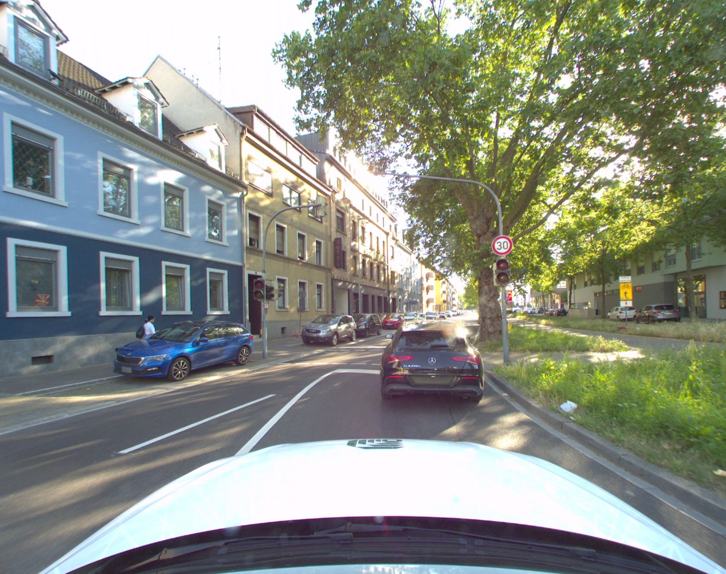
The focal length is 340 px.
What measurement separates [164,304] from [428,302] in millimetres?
63296

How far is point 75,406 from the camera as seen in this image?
6488 mm

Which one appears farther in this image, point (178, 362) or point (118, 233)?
point (118, 233)

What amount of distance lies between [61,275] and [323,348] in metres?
9.66

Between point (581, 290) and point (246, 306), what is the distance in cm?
6853

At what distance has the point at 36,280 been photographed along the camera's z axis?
10.0 meters

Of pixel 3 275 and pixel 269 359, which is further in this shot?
pixel 269 359

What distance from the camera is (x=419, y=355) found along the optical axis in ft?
17.0

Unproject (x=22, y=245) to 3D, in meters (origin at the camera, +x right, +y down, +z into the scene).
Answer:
(-9.43, -1.11, 9.66)

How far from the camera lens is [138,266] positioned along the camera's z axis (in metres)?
12.7

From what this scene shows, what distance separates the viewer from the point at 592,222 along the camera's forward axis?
53.4 ft

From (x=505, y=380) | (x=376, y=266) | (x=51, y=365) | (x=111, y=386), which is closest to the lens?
(x=505, y=380)

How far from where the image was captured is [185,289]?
48.0 ft

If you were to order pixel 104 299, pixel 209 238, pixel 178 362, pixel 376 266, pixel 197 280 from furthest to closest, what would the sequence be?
pixel 376 266 > pixel 209 238 > pixel 197 280 > pixel 104 299 > pixel 178 362

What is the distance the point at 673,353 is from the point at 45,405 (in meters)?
12.4

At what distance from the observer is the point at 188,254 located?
14.8m

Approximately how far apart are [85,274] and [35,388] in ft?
14.8

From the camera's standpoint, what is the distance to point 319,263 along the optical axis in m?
26.7

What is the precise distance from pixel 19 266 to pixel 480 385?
1253cm

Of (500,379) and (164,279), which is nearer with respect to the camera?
(500,379)

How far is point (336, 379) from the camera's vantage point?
7822 mm

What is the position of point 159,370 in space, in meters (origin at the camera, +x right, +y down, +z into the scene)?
(-5.16, 2.11, 8.57)

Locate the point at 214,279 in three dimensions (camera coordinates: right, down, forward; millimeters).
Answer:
(-7086, -304, 16295)
